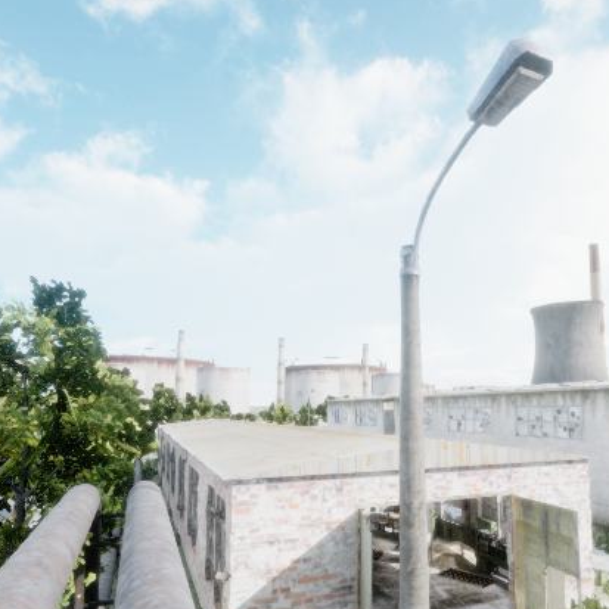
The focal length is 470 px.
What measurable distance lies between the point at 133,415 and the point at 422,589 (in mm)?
20980

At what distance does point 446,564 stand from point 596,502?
41.4ft

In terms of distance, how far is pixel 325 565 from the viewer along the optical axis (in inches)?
464

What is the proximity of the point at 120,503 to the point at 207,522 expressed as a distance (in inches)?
218

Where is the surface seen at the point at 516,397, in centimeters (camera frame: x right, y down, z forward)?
(1512, 679, 3156)

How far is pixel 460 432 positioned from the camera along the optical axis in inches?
1453

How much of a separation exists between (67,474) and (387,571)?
13846 mm

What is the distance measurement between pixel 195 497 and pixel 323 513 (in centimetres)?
910

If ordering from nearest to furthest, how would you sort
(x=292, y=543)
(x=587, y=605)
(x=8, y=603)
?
(x=8, y=603), (x=292, y=543), (x=587, y=605)

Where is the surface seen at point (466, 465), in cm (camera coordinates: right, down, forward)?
(500, 501, 1350)

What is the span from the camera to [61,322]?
976 cm

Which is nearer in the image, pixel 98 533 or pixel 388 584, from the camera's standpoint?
pixel 98 533

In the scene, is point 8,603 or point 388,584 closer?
point 8,603

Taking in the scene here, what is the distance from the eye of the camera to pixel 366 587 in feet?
33.8

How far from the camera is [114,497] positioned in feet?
37.8

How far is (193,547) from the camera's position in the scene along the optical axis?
1856 centimetres

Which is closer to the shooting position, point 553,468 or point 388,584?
point 553,468

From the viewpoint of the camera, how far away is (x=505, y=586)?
15811 millimetres

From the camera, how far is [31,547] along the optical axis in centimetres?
448

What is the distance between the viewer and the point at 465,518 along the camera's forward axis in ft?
68.0

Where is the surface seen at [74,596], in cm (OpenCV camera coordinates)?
(-399, 516, 798)

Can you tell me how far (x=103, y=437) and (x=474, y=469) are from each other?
34.6ft

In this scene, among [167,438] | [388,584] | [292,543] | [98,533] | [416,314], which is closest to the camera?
[416,314]
